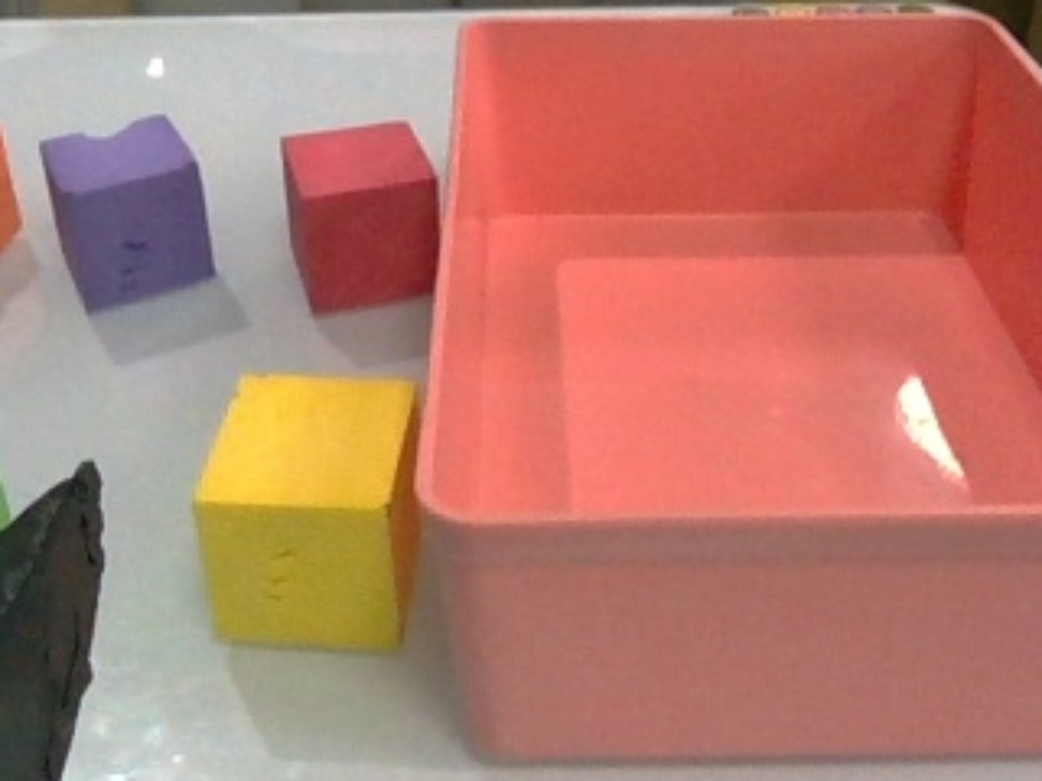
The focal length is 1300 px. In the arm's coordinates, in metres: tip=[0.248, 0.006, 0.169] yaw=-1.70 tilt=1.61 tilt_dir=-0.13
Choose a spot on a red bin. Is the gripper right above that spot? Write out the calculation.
Red bin: pixel (512, 388)
Going straight down, the gripper lands: below the image
Offset right in the image: about -0.004 m
Offset up in the image: about 0.359 m
Image right, in the arm's axes = (cos(yaw), sin(yaw)) = (cos(-1.70), sin(-1.70)) = (-0.129, -0.992)
Image up, in the arm's axes = (-sin(yaw), cos(yaw)) = (0.992, -0.129)
Move = offset right * image right + offset up * image up = -0.004 * (-0.129, -0.992) + 0.359 * (0.992, -0.129) = (0.357, -0.042) m
New position = tip + move = (0.248, 0.006) + (0.357, -0.042) = (0.605, -0.036) m
Distance to move = sqrt(0.357^2 + (-0.042)^2) = 0.359 m
Lined up (within 0.02 m)? 0.359 >= 0.02, so no
